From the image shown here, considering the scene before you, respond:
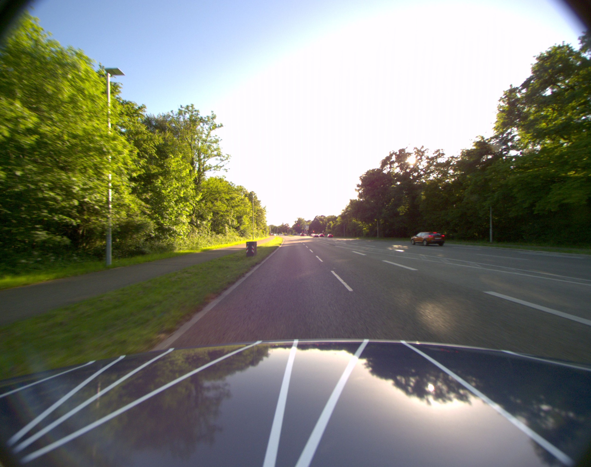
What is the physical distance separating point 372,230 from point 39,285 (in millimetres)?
63735

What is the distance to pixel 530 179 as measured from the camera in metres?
16.1

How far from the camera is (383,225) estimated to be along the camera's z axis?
183ft

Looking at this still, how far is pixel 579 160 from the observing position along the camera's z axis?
1460 cm

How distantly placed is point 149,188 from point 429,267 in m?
16.8

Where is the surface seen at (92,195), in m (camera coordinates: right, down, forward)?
(-8.22, -1.63, 8.34)

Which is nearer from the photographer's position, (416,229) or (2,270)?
(2,270)

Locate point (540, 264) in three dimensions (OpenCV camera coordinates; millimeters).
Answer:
(11687, 1356, 9958)

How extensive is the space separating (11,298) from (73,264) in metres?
4.14

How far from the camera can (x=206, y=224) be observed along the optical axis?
83.3 feet

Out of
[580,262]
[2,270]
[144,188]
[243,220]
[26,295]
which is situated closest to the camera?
[26,295]

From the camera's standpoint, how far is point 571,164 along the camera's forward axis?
48.2 feet

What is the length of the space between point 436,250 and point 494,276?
11.4m

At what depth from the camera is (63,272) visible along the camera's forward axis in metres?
8.03

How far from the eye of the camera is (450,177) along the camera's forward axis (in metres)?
29.4

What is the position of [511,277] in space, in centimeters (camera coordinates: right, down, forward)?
(744, 145, 719)

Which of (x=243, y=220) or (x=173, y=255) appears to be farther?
(x=243, y=220)

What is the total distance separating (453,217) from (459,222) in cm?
101

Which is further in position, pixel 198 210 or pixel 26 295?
pixel 198 210

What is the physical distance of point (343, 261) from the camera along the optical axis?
12.2 metres

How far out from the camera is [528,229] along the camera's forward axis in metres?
21.3

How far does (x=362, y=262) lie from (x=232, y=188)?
21.4 m

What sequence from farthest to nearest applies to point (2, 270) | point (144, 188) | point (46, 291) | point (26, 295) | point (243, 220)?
point (243, 220) → point (144, 188) → point (2, 270) → point (46, 291) → point (26, 295)
